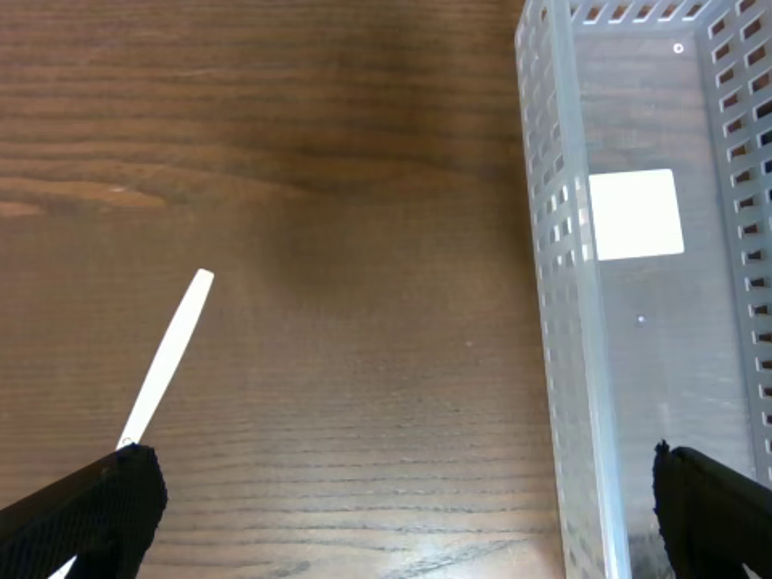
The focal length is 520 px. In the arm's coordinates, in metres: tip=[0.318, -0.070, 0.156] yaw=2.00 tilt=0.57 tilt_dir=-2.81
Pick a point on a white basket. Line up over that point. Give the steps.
White basket: pixel (729, 351)
Where the gripper would land: (378, 396)
Gap right in the image: about 0.183 m
Gap up in the image: about 0.023 m
Image right, in the arm's axes = (cos(yaw), sin(yaw)) = (cos(2.00), sin(2.00)) = (-0.416, 0.909)
Image up, in the arm's axes = (-sin(yaw), cos(yaw)) = (-0.909, -0.416)
Move = gap right * image right + gap up * image up = 0.183 * (-0.416, 0.909) + 0.023 * (-0.909, -0.416) = (-0.097, 0.157) m
Goal = tip + move = (0.318, -0.070) + (-0.097, 0.157) = (0.221, 0.087) m
Distance to move = sqrt((-0.097)^2 + 0.157^2) = 0.185 m
Already lined up (within 0.02 m)? 0.185 >= 0.02, so no
